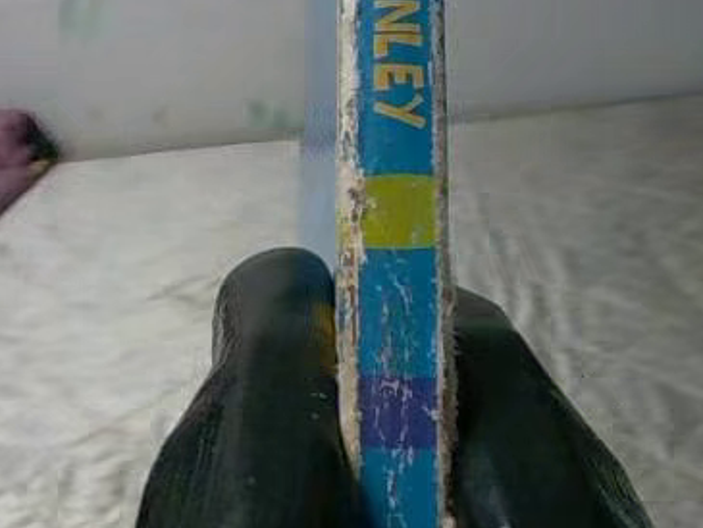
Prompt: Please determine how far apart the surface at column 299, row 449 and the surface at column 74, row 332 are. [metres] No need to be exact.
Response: 0.91 m

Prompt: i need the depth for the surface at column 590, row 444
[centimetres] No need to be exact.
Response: 7 cm

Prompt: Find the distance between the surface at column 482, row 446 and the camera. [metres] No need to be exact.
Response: 0.07 m

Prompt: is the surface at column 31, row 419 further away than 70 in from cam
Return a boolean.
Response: False

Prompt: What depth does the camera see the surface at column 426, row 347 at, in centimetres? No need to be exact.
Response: 7 cm

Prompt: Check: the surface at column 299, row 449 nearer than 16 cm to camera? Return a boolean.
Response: True

